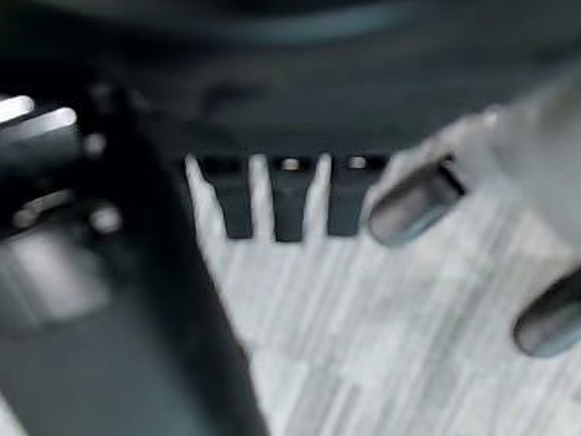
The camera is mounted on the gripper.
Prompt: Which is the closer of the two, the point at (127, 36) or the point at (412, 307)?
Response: point at (127, 36)

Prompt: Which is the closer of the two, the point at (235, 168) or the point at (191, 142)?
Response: point at (191, 142)

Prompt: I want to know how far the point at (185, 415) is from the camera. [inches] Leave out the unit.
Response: 2.4

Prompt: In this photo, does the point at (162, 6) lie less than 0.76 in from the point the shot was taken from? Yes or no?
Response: No.

